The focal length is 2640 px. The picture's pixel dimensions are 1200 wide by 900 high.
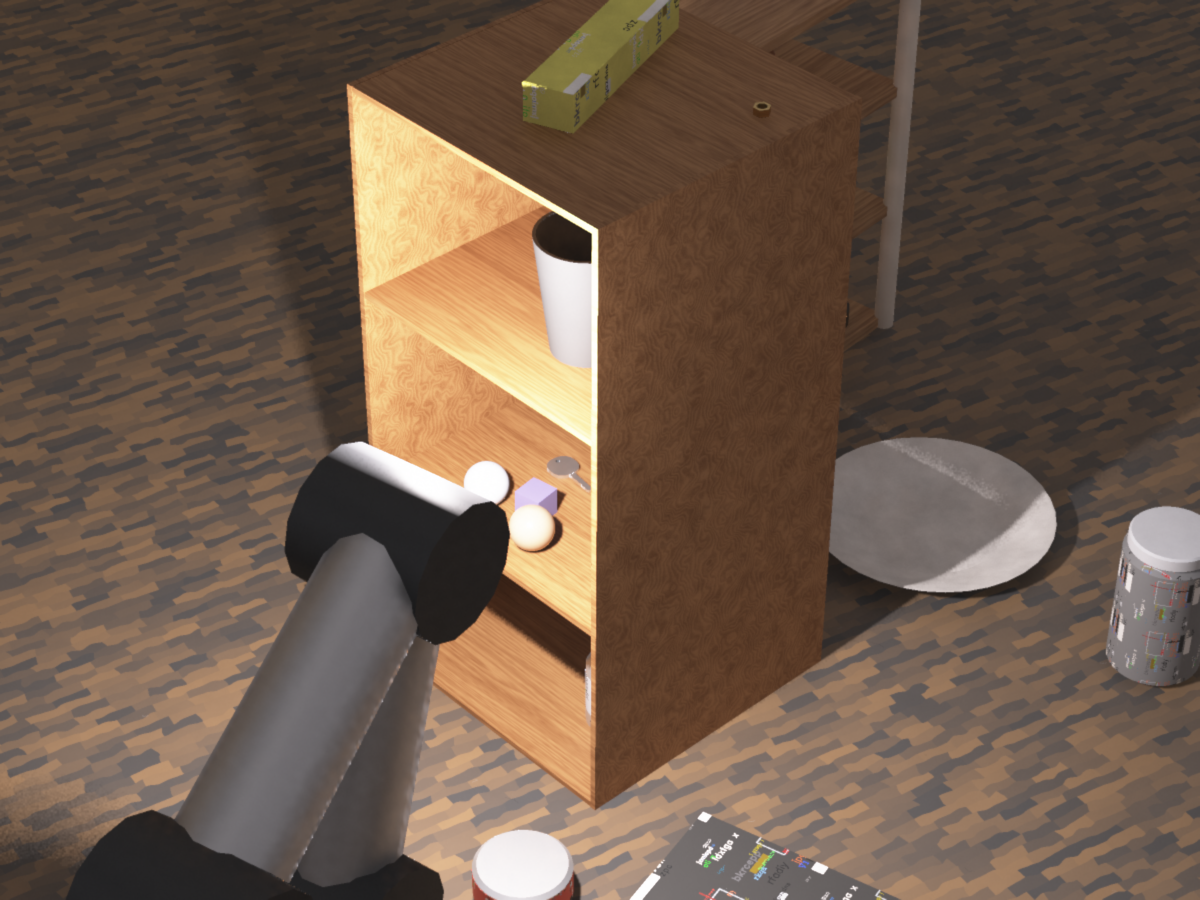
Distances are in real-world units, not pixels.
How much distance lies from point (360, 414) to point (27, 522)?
36.5cm

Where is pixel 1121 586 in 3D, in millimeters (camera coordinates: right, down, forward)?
(473, 124, 2393)

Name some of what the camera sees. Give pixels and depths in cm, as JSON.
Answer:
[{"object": "plate", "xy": [937, 515], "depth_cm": 262.3}, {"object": "ball", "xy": [532, 527], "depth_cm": 223.7}]

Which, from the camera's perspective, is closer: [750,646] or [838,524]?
[750,646]

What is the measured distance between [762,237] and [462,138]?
9.84 inches

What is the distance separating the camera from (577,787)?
7.591 ft

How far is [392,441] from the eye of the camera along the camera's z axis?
2.34 m

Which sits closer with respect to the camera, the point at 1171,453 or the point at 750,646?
the point at 750,646

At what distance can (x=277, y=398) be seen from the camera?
9.126 feet

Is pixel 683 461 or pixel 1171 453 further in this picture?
pixel 1171 453

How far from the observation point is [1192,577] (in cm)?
234.7

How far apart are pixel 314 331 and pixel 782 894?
96.5 cm

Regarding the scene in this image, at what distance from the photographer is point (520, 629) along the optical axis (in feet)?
8.14

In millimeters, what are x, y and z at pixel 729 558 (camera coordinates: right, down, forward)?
(111, 93, 2266)

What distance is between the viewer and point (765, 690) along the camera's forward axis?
241.0 cm

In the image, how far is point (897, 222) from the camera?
2808 mm

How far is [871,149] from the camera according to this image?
3.19m

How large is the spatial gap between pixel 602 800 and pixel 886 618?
1.208 ft
